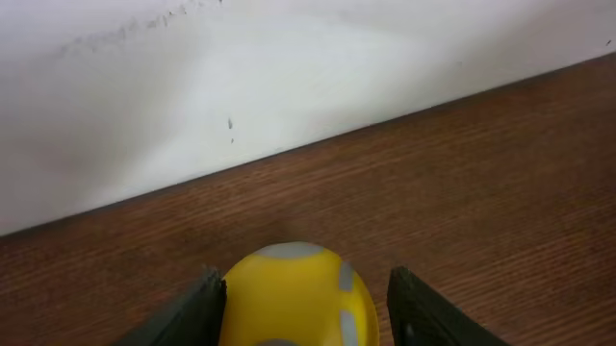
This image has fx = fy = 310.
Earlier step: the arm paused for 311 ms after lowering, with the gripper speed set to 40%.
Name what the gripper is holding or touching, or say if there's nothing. Rounded yellow object with grey patches, between the fingers
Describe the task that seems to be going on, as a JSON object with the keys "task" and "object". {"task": "grasping or holding an object", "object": "rounded yellow object with grey patches"}
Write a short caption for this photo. Gripper around a rounded yellow object
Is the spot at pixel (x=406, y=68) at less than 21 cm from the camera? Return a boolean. true
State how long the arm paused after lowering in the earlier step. 311 ms
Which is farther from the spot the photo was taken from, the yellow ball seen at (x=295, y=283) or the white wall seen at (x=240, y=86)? the white wall
